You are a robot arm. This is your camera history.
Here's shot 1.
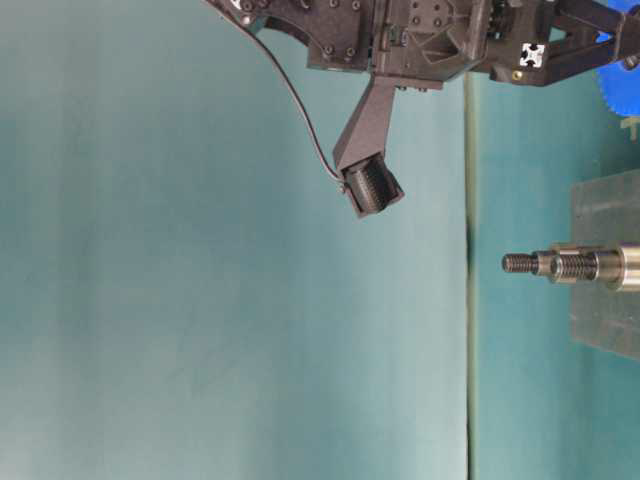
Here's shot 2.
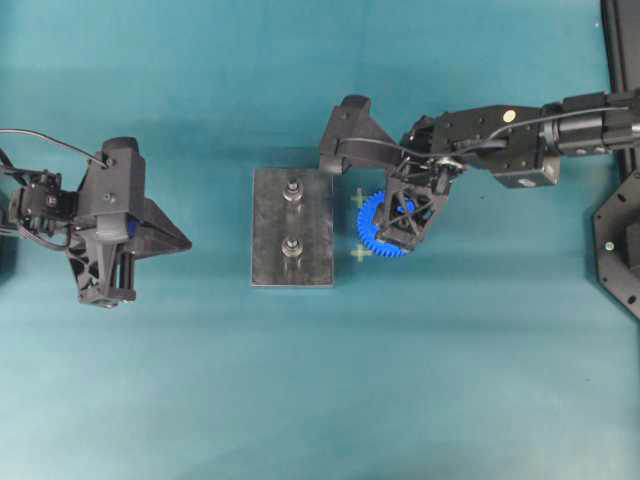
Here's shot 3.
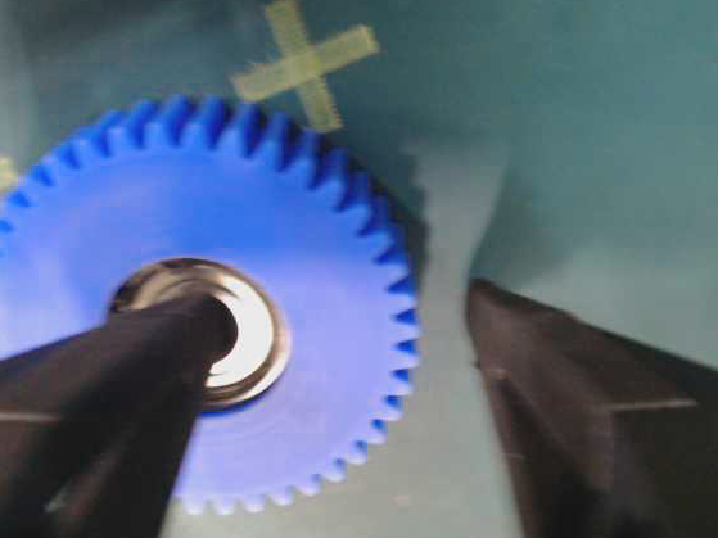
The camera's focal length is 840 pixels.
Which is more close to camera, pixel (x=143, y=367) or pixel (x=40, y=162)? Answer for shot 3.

pixel (x=143, y=367)

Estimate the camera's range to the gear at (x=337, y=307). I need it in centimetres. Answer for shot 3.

15.6

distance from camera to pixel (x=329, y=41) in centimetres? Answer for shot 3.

15.3

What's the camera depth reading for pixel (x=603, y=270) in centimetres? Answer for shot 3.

17.4

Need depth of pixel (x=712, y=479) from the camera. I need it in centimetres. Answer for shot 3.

7.9

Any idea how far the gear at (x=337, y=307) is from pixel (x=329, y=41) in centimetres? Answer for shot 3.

4.9

